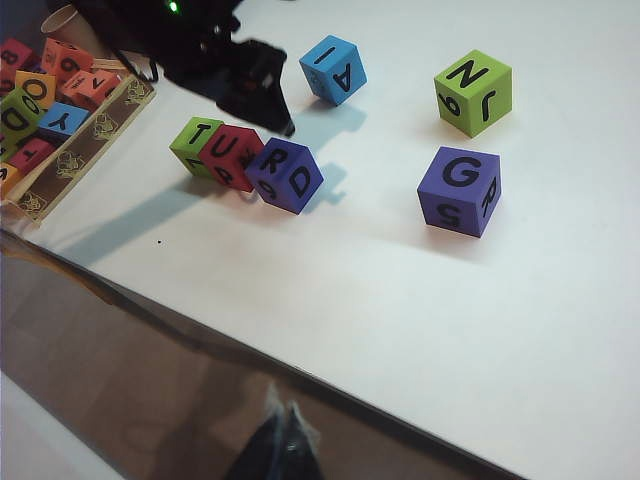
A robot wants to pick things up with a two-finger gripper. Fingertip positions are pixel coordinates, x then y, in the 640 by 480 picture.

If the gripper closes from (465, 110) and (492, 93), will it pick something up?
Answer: No

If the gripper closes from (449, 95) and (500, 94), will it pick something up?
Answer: No

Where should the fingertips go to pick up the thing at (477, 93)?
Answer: [[433, 107], [516, 86]]

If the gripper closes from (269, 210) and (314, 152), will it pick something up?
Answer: Yes

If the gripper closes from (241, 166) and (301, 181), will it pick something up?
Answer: No

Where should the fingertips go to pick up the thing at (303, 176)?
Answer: [[249, 187], [327, 167]]

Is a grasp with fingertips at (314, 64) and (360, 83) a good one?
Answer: Yes

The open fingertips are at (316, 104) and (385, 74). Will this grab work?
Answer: No

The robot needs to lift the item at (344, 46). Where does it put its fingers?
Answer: [[302, 88], [368, 60]]

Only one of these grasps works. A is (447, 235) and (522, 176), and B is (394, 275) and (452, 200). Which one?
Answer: A

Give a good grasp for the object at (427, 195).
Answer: [[416, 200], [506, 199]]

